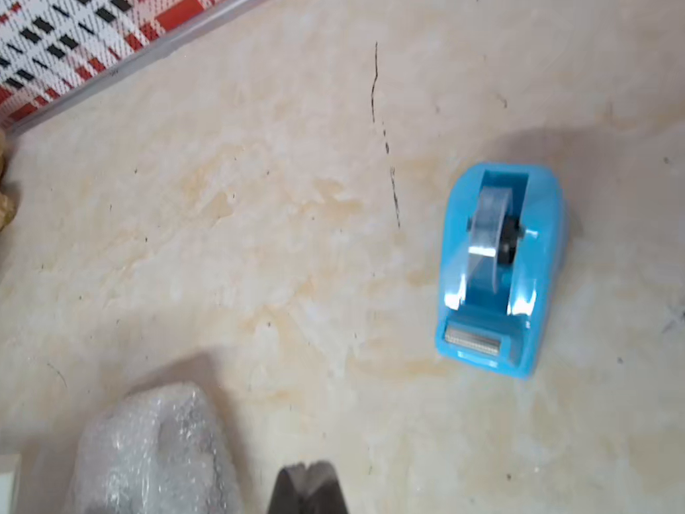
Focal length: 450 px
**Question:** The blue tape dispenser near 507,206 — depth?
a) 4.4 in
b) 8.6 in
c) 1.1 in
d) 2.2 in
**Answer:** b

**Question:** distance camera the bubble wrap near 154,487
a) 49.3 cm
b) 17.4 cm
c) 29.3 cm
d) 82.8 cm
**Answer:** c

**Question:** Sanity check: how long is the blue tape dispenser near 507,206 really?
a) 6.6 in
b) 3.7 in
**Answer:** b

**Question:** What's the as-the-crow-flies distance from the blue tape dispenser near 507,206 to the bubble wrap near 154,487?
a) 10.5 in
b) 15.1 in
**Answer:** a

